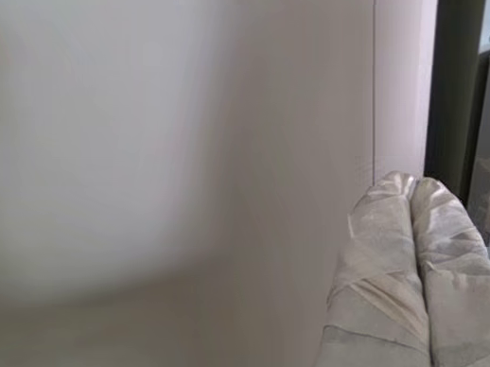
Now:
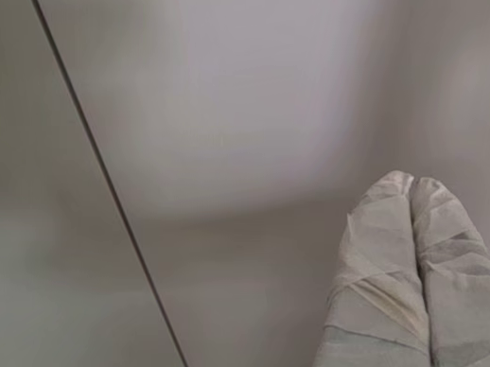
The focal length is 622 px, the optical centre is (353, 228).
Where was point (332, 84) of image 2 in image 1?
[121, 178]
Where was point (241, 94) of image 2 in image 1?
[8, 212]
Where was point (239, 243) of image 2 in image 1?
[60, 366]
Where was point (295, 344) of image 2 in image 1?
out of view
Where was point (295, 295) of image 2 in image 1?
out of view
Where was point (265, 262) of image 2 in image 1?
out of view
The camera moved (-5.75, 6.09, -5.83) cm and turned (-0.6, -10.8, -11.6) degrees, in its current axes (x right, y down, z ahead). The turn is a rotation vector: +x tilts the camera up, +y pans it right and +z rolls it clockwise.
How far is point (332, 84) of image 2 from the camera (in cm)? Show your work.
Same point in image 1: (121, 178)
Lens distortion: small
Corrected for the turn = (121, 178) rotated by (0.6, 10.8, 11.6) degrees = (261, 142)
Parallax in x = 261 − 332 = -71 px
Pixels from centre = 261 − 353 = -92 px
Depth = (focal length × move right − pixels from centre × move ahead) / parallax = (622 × (-5.75) − (-92) × (-5.83)) / (-71) = (-3576.5 − 536.36) / (-71) = -4112.86 / (-71) = 57.9 cm
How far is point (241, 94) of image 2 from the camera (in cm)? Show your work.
Same point in image 1: (8, 212)
Lens distortion: small
Corrected for the turn = (8, 212) rotated by (0.6, 10.8, 11.6) degrees = (157, 155)
Parallax in x = 157 − 241 = -84 px
Pixels from centre = 157 − 353 = -196 px
Depth = (focal length × move right − pixels from centre × move ahead) / parallax = (622 × (-5.75) − (-196) × (-5.83)) / (-84) = (-3576.5 − 1142.68) / (-84) = -4719.18 / (-84) = 56.2 cm
